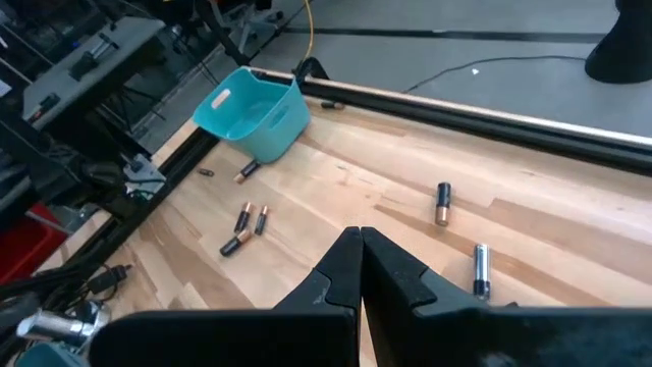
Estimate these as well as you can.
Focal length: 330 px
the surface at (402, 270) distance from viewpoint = 2.9 inches
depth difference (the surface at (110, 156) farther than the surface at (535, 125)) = 24.1 inches
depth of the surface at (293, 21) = 122.1 inches
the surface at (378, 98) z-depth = 20.1 inches
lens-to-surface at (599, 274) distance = 10.6 inches
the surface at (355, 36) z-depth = 96.1 inches
